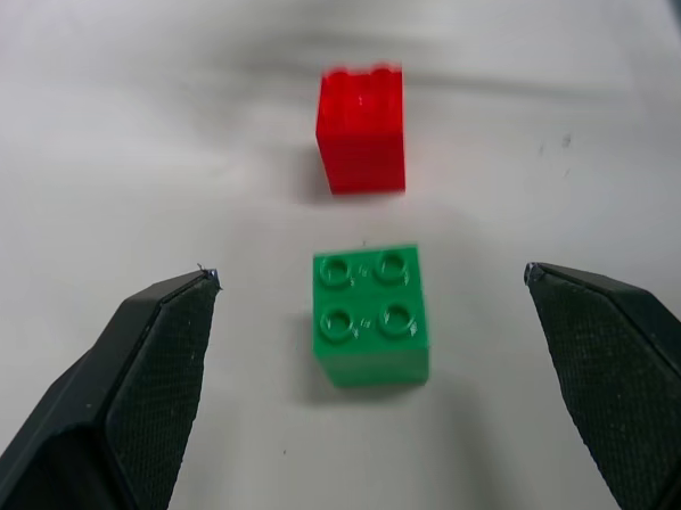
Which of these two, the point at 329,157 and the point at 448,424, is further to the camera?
the point at 329,157

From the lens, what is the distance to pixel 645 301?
0.239 ft

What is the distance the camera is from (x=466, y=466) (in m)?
0.120

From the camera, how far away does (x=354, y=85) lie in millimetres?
153

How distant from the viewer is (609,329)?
0.073 meters

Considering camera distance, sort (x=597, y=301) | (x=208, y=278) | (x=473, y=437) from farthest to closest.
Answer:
(x=473, y=437) → (x=208, y=278) → (x=597, y=301)

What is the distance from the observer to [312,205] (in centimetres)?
17.5

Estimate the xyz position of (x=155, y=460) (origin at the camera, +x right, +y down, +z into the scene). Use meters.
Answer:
(-0.028, 0.031, 0.067)

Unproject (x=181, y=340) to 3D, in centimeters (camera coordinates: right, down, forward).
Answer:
(-2.8, 1.5, 7.9)

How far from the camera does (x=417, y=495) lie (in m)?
0.120

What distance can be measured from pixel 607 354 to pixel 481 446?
0.195 ft

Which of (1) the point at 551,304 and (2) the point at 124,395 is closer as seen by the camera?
(2) the point at 124,395

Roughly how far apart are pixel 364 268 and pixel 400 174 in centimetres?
5.4

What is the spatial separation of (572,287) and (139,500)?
81mm

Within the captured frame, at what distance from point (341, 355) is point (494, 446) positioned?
5.0cm

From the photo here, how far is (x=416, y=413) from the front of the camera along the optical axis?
0.428 feet

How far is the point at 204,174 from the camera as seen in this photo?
191mm

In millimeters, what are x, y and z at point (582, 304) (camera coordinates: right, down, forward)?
(44, 9, 81)

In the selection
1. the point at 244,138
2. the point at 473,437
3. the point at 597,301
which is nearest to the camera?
the point at 597,301

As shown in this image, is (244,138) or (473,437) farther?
(244,138)

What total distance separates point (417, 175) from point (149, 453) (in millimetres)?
137

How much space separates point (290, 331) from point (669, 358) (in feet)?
0.339

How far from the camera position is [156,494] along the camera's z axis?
0.220 ft
